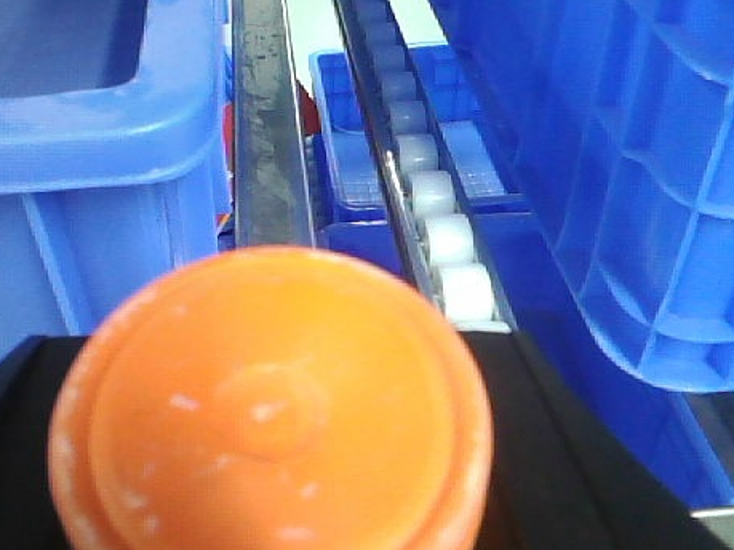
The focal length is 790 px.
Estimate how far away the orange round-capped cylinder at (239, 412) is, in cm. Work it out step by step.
Real size ≈ 4.4 cm
Opposite edges: (53, 412), (491, 412)
Size in pixels = 491 - 53 = 438 px
Distance from the camera = focal length × real size / size in pixels = 790 × 4.4 / 438 = 7.9 cm
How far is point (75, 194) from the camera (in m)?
0.18
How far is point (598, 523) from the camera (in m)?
0.07
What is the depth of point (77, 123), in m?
0.17
